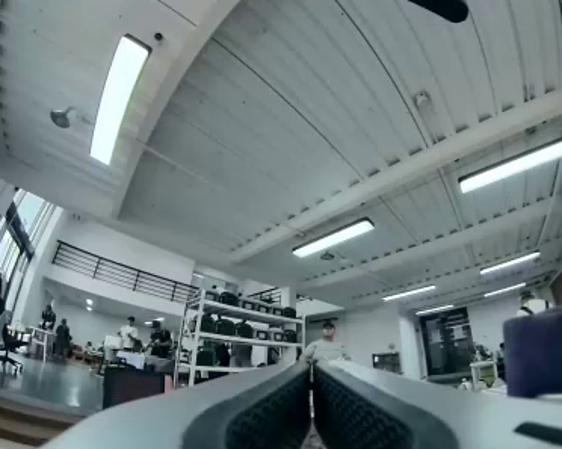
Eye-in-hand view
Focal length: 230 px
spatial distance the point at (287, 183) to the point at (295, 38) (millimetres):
1434
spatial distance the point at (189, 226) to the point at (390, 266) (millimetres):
3497
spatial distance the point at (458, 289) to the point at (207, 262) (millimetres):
6434
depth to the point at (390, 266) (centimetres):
383
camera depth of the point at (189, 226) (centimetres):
336
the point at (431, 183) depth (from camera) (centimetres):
229
